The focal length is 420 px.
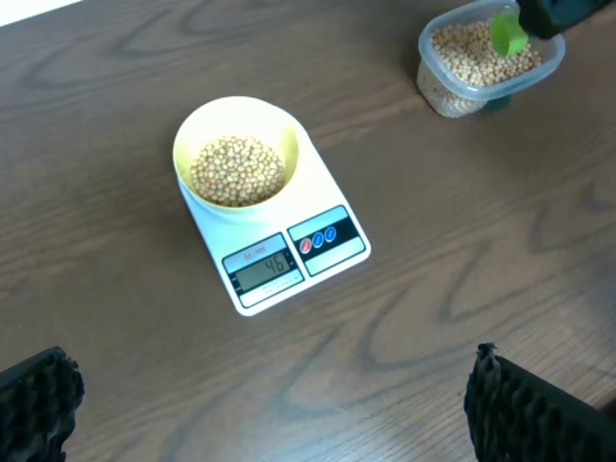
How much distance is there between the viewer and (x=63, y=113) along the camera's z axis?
46.8 cm

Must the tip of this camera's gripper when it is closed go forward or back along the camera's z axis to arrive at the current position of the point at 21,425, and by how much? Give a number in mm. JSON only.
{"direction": "back", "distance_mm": 20}

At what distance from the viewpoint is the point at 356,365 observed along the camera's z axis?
1.339 feet

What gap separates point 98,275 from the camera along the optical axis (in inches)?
16.03

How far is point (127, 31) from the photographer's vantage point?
521 millimetres

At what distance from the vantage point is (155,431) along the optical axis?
0.36 meters

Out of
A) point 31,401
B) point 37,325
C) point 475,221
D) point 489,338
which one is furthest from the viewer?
point 475,221

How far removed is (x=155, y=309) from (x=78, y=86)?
0.29 m

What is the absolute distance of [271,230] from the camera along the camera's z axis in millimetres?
424

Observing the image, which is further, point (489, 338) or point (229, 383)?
point (489, 338)

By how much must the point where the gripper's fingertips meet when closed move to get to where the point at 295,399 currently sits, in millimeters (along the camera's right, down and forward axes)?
(-4, 124, 295)

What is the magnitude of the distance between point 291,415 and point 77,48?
0.50 meters

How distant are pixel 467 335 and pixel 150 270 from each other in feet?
1.08

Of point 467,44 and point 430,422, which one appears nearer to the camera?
point 430,422

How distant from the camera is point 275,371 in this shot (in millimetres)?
396

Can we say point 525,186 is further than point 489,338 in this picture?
Yes

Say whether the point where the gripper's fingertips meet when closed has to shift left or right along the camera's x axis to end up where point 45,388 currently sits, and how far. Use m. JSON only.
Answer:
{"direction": "left", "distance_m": 0.047}

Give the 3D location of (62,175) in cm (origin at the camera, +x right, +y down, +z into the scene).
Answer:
(-27.2, -6.2, 44.1)

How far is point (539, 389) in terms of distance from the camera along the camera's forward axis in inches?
3.14

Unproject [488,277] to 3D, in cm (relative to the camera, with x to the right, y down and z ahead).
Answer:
(19.1, 5.0, 45.7)

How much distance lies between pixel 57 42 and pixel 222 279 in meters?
0.38

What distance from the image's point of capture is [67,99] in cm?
47.5

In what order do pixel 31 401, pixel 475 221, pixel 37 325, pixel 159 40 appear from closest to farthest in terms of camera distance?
1. pixel 31 401
2. pixel 37 325
3. pixel 475 221
4. pixel 159 40

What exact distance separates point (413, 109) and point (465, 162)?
9.0cm

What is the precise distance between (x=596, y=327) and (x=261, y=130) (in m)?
0.40

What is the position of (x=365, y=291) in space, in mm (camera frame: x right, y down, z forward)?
(58, 63, 435)

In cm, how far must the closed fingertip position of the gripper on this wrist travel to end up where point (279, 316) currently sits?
32.5
